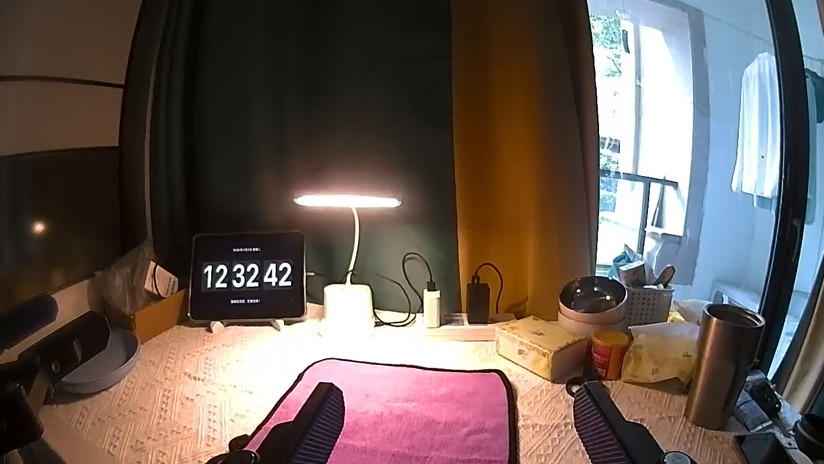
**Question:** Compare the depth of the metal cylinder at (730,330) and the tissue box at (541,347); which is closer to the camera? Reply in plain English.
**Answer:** It looks like the metal cylinder is nearer.

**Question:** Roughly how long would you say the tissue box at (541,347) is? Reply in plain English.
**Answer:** Roughly 148 millimeters at its longest.

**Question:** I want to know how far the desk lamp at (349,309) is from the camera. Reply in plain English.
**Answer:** Around 660 millimeters.

